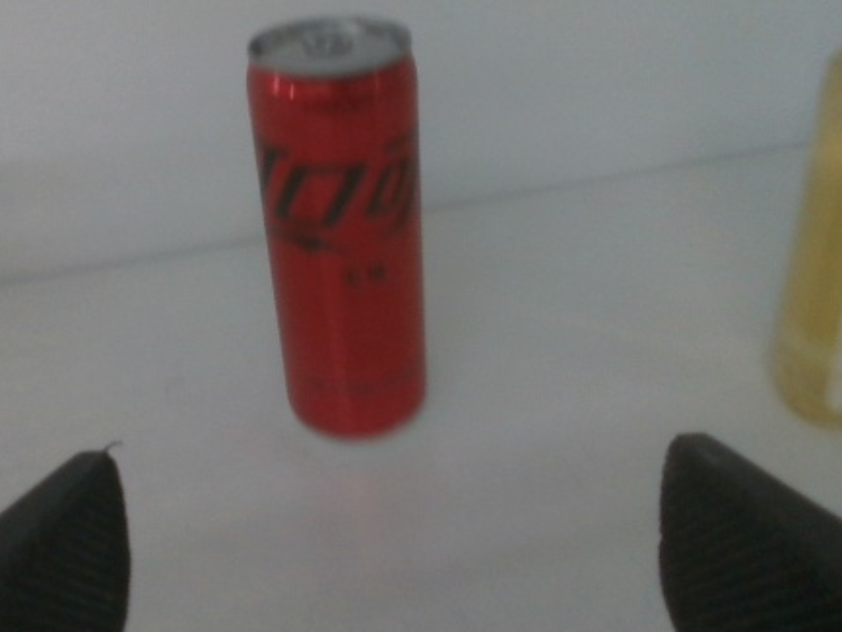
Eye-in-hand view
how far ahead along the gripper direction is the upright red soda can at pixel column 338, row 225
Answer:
167 mm
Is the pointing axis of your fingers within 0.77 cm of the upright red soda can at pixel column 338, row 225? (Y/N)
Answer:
N
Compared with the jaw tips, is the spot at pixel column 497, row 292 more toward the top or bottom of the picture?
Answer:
top
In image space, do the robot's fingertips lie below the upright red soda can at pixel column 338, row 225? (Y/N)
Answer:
Y
